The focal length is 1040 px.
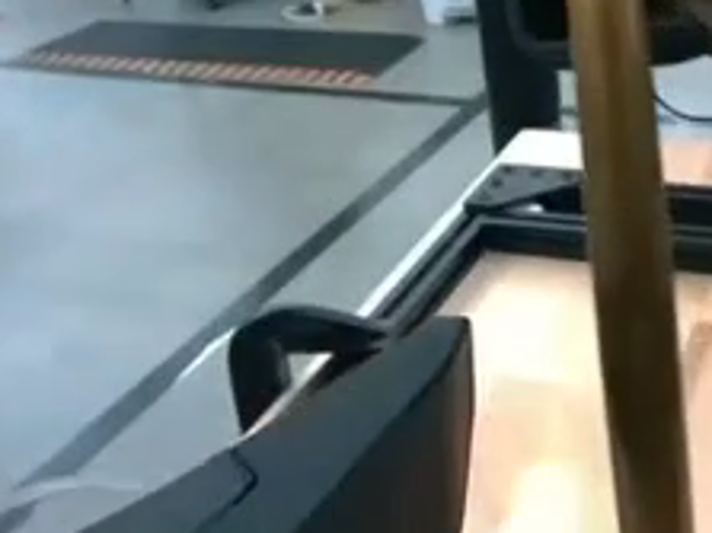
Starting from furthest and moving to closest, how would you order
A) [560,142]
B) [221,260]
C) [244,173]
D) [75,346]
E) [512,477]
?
[244,173] → [221,260] → [75,346] → [560,142] → [512,477]

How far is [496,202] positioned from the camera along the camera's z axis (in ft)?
2.103

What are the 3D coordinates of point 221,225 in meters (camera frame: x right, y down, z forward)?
(-0.311, -0.107, 2.705)

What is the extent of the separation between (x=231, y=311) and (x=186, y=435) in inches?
16.09

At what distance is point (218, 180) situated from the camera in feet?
9.645

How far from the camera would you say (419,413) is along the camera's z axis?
8.8 cm

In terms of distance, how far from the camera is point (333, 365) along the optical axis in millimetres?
519

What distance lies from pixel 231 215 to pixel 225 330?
1.743 feet

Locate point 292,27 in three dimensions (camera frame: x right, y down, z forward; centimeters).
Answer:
(-22.9, -91.1, 405.1)

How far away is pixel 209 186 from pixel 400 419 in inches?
112.48

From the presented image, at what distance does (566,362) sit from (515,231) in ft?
0.395

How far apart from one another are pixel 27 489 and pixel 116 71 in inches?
86.14

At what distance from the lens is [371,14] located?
409.9cm

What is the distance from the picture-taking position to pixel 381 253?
2.443m

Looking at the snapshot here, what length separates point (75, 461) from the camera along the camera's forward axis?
6.514 ft

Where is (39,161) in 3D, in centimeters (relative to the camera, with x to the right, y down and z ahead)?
(-86.2, -30.7, 322.0)

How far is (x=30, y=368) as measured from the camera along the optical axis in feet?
7.454

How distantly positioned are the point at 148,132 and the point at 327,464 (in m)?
3.322

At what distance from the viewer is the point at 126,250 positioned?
104.71 inches

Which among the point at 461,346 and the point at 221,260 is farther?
the point at 221,260

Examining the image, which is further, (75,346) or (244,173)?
(244,173)

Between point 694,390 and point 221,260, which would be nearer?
point 694,390

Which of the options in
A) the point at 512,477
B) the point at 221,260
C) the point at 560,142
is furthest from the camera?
the point at 221,260
